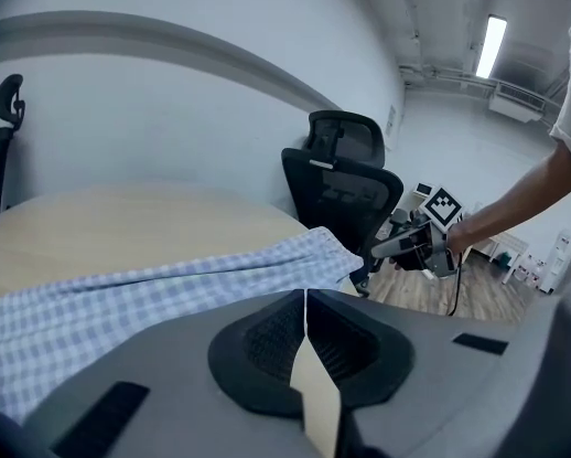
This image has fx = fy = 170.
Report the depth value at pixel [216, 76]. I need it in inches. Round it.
29 in
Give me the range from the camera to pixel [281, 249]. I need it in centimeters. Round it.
32 cm
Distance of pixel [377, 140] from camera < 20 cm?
No
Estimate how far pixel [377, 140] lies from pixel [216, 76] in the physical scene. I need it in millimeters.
1013 mm
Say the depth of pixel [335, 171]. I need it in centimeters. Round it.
52 cm
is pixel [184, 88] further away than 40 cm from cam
Yes
